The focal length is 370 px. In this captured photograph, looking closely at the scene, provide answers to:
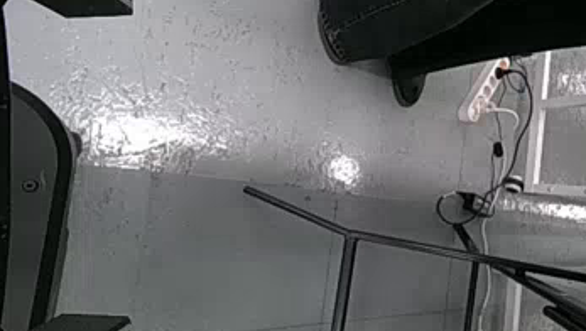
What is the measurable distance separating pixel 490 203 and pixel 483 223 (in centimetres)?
6.7

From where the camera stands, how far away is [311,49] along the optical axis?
0.805m

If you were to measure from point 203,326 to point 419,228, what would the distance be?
591mm

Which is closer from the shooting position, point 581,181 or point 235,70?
point 235,70

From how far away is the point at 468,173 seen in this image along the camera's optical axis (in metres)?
1.056

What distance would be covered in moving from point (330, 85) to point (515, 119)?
73.5 cm

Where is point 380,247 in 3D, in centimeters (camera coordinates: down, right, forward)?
(20.6, 22.1, 90.5)

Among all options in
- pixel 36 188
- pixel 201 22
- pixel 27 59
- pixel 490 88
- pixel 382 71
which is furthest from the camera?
pixel 490 88

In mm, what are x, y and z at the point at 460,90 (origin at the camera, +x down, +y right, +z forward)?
(-220, 487, 1031)

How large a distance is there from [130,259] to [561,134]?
1.479 metres

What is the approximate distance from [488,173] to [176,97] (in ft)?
3.076

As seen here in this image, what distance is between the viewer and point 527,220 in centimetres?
120.3

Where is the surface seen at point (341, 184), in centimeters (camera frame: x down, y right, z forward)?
(4.5, 11.5, 84.7)

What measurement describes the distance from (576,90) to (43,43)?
1687mm

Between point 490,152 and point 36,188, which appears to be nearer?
point 36,188

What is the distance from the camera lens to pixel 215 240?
716 mm

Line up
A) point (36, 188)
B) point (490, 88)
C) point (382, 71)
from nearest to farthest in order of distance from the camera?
1. point (36, 188)
2. point (382, 71)
3. point (490, 88)

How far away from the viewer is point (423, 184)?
969 millimetres

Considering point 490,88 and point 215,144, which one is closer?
point 215,144

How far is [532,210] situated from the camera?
121.6 cm

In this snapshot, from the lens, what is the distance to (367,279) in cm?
88.8

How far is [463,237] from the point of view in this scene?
940 mm

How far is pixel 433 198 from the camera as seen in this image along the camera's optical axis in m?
0.988
